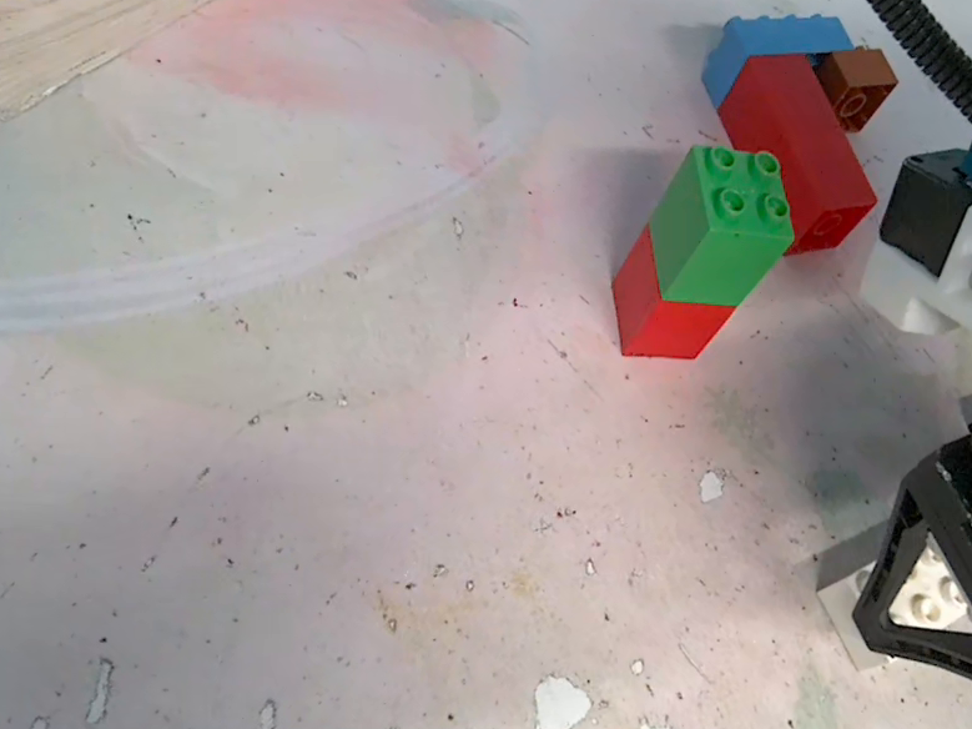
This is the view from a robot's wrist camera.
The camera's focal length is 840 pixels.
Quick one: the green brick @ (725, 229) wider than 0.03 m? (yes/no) yes
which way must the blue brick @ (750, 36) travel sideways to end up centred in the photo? left
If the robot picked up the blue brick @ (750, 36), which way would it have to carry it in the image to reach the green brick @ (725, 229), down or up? down
